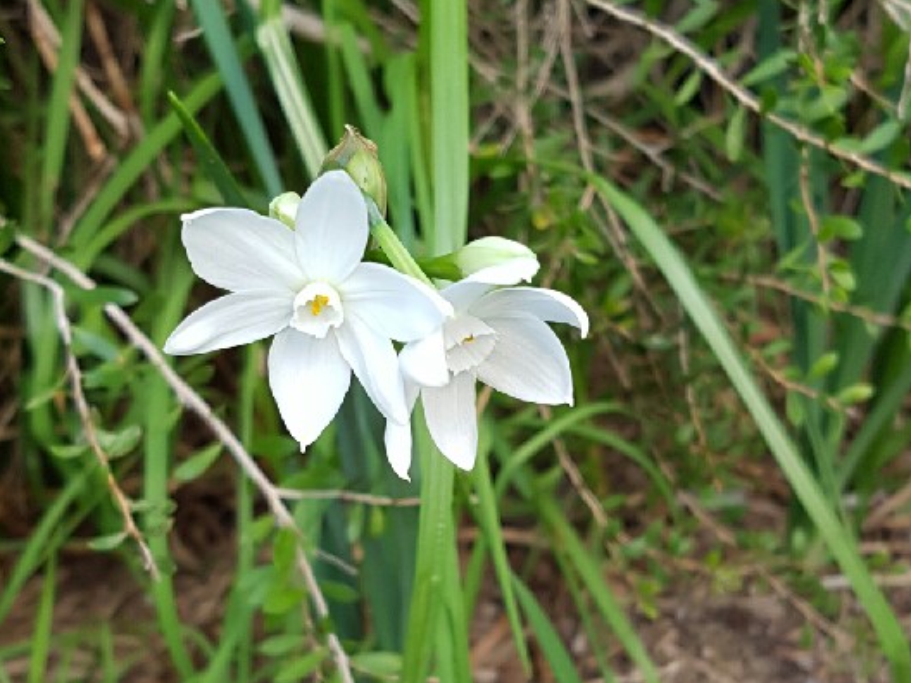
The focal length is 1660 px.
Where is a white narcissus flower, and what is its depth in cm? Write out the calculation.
Pixel: (306, 304)
Edges: (192, 211), (409, 407)
Apparent span = sqrt((409 - 192)^2 + (407 - 211)^2) = 292 px
Real span ≈ 3.8 cm
Depth = focal length * real span / apparent span = 1660 * 3.8 / 292 = 21.6 cm
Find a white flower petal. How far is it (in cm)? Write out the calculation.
Pixel: (230, 321)
Edges: (164, 345), (290, 300)
Apparent span = sqrt((290 - 164)^2 + (345 - 300)^2) = 134 px
Real span ≈ 1.8 cm
Depth = focal length * real span / apparent span = 1660 * 1.8 / 134 = 22.3 cm
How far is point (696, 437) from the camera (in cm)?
38.4
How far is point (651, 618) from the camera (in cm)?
40.7
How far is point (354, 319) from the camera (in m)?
0.212
